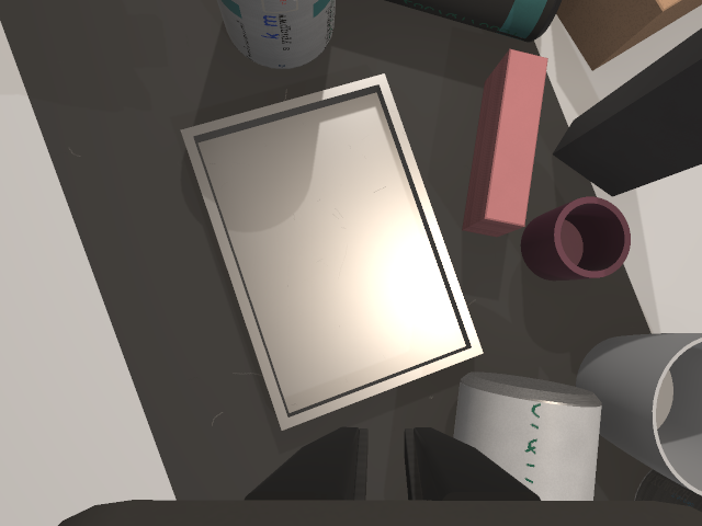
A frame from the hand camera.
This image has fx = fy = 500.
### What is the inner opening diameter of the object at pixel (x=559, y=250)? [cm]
3.8 cm

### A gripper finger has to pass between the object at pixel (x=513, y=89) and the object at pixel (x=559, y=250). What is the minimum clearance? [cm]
1.5 cm

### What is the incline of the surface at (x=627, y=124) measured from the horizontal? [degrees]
90 degrees

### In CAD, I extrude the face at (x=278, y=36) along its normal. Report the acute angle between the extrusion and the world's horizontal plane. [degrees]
0 degrees

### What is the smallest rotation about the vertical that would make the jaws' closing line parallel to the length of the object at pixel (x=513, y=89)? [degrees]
81 degrees

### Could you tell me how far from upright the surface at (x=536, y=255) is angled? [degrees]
1 degree

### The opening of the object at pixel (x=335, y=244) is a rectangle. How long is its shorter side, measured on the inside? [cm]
11.1 cm

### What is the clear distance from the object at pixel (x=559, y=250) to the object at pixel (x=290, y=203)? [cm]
5.0 cm

